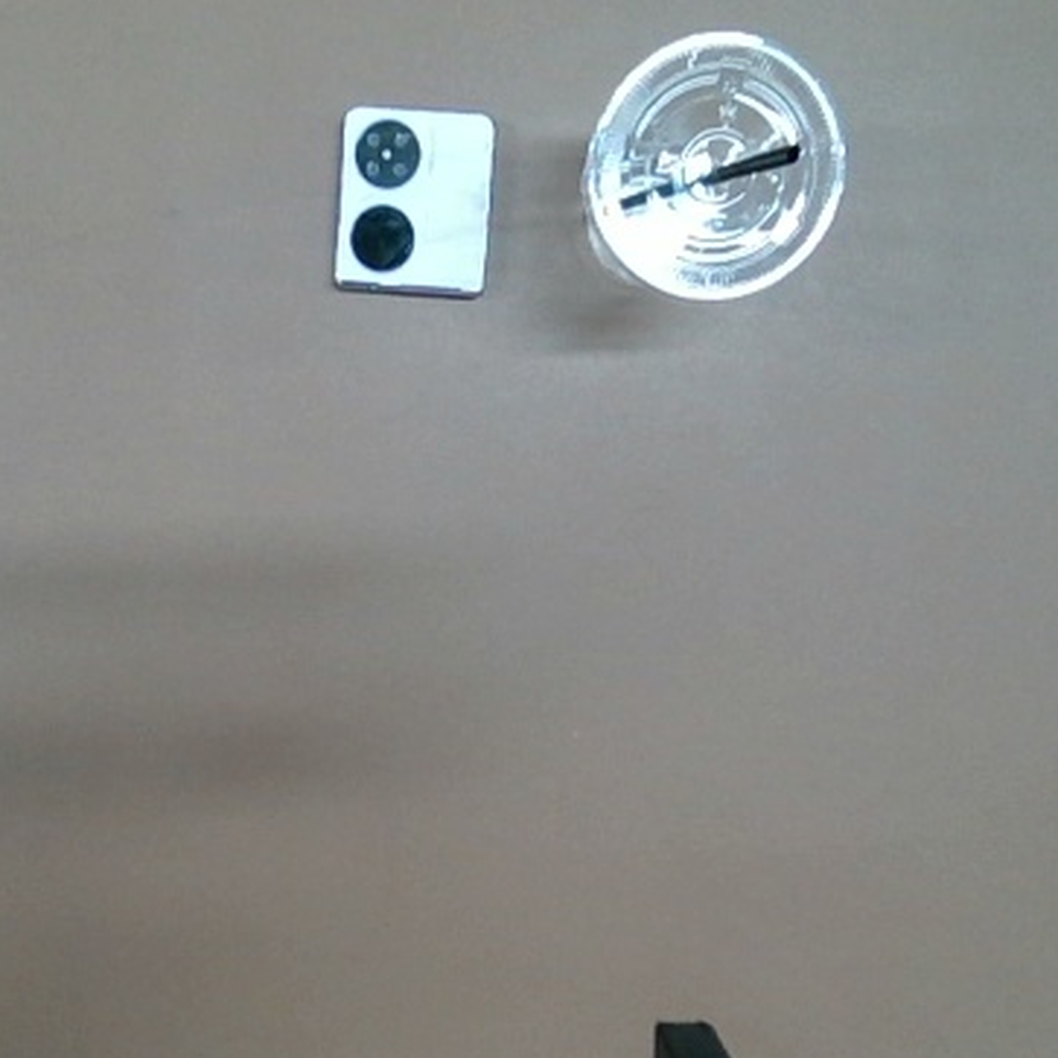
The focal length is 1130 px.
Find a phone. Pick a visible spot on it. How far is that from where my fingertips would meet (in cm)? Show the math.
Where the fingertips would meet: at (323, 1044), depth: about 16.4 cm
Phone: at (412, 164), depth: about 55.7 cm
Ahead = object depth - fingertip depth = 55.7 - 16.4 = 39.3 cm
Right of the fingertips: about 1.8 cm
Down from the fingertips: about -29.2 cm
Total distance = sqrt(ahead^2 + right^2 + down^2) = sqrt(39.3^2 + 1.8^2 + (-29.2)^2) = 49.0 cm
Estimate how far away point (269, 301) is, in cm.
57.9
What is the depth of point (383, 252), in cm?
56.4
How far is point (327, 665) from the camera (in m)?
0.617
